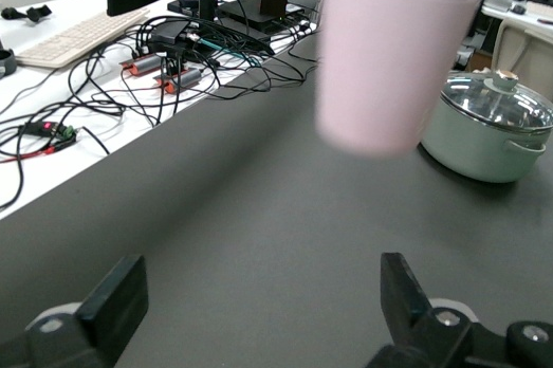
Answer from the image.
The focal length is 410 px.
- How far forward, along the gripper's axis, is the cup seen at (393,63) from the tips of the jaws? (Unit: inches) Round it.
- 6 in
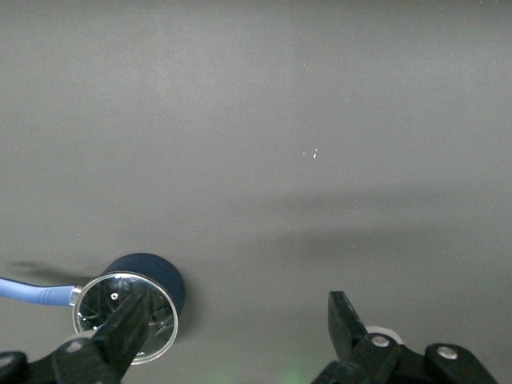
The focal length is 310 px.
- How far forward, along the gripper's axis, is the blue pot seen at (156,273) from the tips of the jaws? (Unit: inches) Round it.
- 14 in
